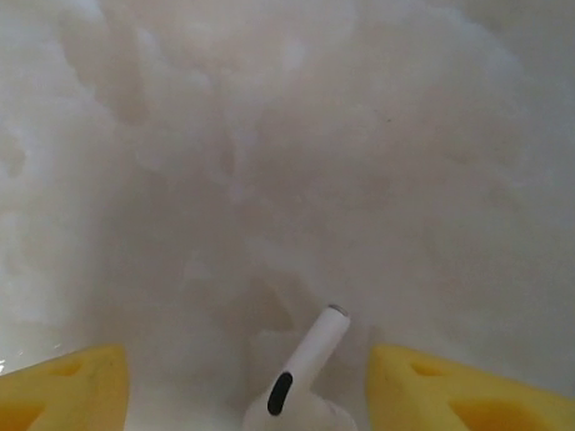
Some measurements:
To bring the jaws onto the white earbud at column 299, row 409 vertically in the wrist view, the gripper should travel 0.017 meters down.
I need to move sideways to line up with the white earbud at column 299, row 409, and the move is 0.011 meters to the right.
